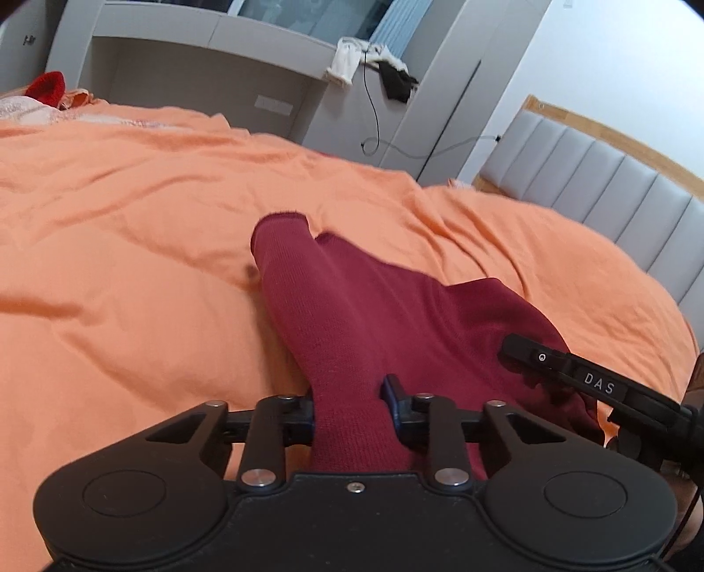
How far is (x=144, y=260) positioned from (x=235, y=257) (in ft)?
0.263

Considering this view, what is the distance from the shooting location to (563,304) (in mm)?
499

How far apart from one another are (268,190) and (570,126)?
139.3cm

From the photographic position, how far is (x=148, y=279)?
196mm

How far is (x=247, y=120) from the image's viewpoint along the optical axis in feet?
5.896

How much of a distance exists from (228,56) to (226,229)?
6.576 feet

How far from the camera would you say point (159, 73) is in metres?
1.354

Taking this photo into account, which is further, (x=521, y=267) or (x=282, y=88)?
(x=282, y=88)

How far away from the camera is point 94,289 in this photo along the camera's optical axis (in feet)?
0.524

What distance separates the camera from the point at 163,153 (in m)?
0.353

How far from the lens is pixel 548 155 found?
1124 millimetres

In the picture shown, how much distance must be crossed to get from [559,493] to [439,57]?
79.73 inches

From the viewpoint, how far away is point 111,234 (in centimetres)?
21.0

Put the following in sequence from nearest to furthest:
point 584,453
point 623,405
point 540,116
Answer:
point 584,453 → point 623,405 → point 540,116

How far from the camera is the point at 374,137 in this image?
163.8cm

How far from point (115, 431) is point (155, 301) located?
0.096 meters

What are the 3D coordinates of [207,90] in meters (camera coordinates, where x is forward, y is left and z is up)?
(1.570, 0.983, 1.356)

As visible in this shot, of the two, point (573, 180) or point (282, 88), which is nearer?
point (573, 180)

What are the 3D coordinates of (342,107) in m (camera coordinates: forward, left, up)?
(1.488, 0.108, 1.032)

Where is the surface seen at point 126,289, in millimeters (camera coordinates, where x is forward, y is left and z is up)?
(176, 157, 10)

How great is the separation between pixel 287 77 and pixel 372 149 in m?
0.806

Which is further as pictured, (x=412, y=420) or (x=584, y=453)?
(x=412, y=420)

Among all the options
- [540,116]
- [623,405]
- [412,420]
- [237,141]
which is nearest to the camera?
[412,420]
